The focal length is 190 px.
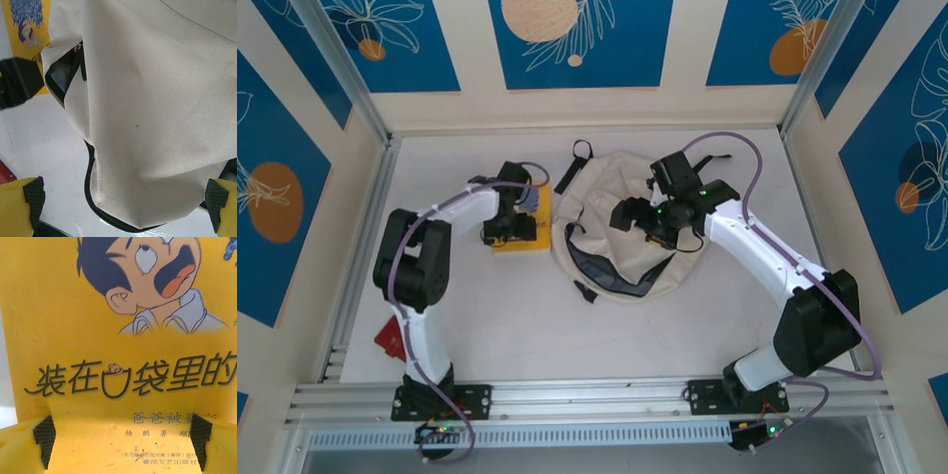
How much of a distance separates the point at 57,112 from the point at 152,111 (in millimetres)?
223

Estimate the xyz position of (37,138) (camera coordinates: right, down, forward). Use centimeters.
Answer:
(-16.7, 4.2, 40.4)

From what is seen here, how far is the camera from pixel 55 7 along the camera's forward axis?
233mm

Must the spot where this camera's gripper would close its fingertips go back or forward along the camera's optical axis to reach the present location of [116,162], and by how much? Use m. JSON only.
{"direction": "forward", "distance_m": 0.063}

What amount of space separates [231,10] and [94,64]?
4.36 inches

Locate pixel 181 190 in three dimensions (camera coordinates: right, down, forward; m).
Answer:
(0.058, 0.067, 0.177)

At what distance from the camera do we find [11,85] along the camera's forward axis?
0.26 metres

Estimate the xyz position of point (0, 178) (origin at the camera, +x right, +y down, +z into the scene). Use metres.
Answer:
(-0.306, 0.157, 0.506)

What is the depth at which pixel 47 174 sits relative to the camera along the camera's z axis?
1.354 feet

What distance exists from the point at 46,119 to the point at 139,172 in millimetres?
259

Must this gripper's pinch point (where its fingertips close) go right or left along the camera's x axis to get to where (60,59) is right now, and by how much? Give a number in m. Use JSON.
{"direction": "left", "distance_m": 0.071}

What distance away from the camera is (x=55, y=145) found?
376 mm

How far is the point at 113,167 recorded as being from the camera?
153 millimetres

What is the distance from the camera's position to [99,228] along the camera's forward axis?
0.36 m

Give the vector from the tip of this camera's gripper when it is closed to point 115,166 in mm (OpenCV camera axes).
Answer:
(-5, 4, 61)

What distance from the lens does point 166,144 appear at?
0.17 m

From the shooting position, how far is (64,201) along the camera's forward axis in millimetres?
400

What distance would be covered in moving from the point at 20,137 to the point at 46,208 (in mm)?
174

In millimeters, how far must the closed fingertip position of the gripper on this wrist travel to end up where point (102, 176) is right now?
57

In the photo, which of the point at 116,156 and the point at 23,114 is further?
the point at 23,114

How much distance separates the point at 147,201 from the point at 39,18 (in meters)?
0.30

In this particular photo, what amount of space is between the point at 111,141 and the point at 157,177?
0.185 ft

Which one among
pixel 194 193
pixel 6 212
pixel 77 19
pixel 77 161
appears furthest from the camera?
pixel 77 161

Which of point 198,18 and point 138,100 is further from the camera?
point 138,100

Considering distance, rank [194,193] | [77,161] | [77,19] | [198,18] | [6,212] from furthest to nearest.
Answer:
[77,161] → [77,19] → [194,193] → [198,18] → [6,212]

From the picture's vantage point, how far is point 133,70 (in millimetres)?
184

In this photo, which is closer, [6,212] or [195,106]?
[6,212]
